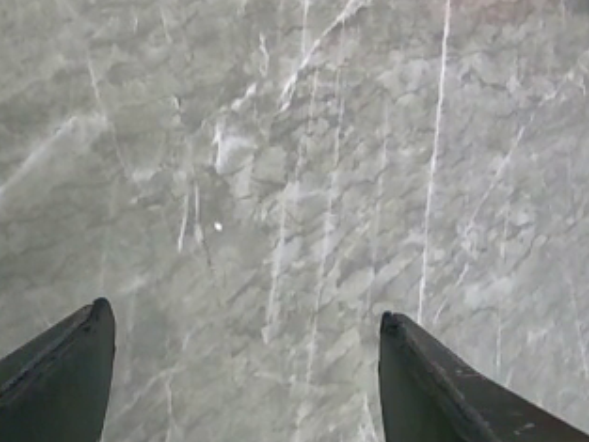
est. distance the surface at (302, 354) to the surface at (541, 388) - 21.1cm
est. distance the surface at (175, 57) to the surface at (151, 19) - 1.9cm
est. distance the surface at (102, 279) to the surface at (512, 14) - 32.5cm
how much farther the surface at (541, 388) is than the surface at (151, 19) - 17.7cm
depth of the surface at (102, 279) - 29.3cm
